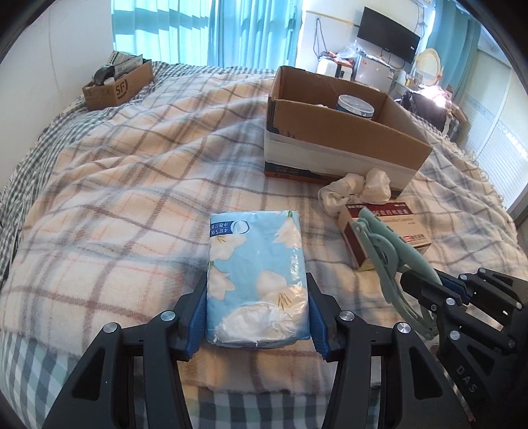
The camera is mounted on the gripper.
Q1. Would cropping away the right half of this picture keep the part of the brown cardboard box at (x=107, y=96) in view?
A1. Yes.

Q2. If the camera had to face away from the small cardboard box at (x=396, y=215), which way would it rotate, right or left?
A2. Left.

